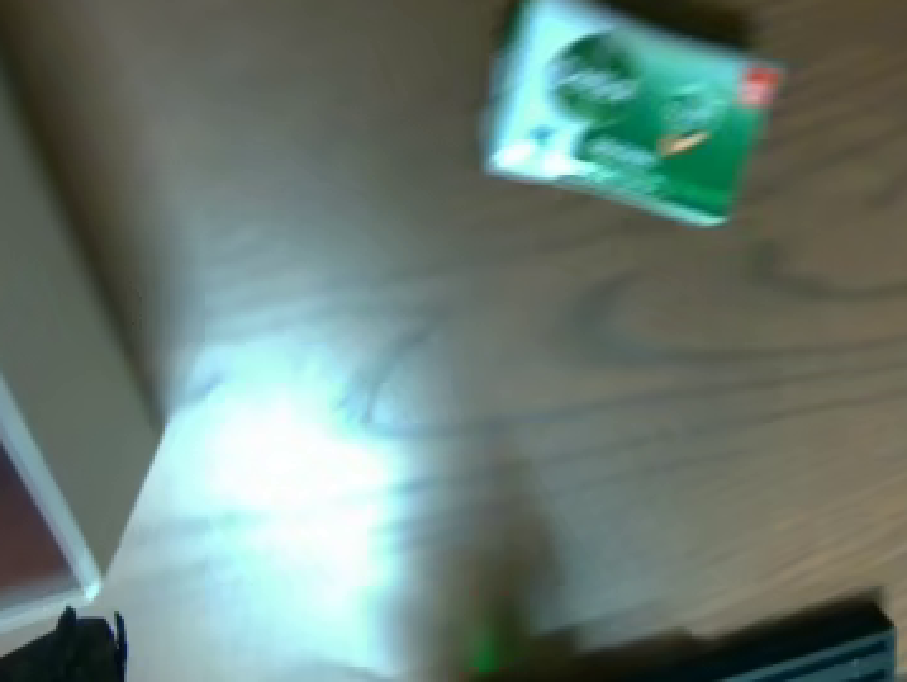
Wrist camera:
the green soap packet width (real) = 0.053 m
the green soap packet distance to camera = 0.260 m
the green soap packet maximum length = 0.089 m
